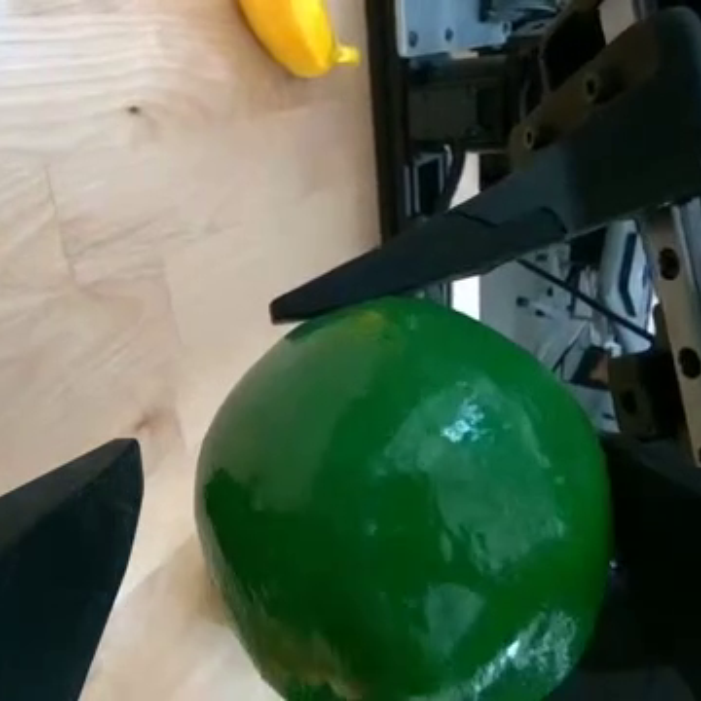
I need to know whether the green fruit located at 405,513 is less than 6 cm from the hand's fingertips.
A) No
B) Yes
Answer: B)
